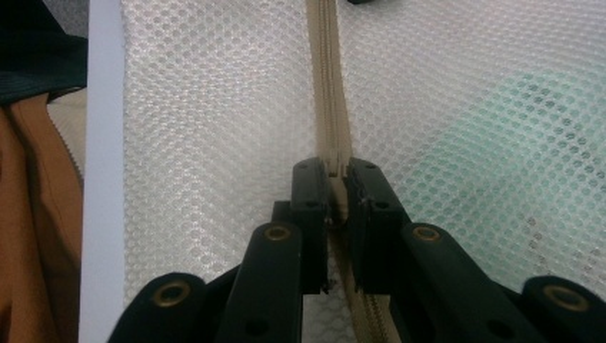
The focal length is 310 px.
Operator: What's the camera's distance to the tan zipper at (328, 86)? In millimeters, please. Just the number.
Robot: 115
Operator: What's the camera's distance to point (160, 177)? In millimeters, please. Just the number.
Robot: 116
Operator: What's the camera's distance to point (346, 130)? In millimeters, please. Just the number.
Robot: 110
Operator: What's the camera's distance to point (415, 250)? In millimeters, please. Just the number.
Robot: 62
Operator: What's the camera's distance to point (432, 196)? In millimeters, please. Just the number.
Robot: 103
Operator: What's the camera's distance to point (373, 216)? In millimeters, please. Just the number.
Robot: 70
